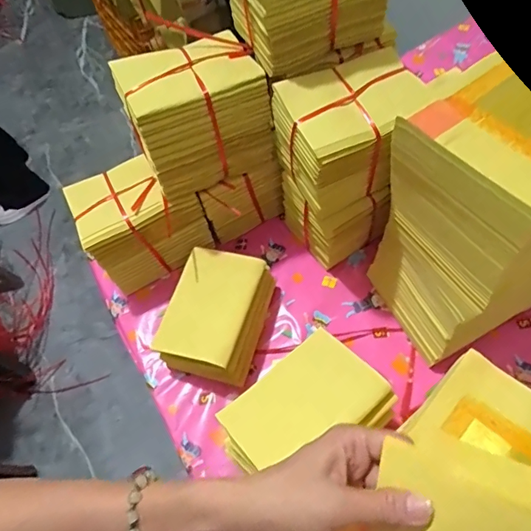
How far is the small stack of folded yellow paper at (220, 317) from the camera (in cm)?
64.5
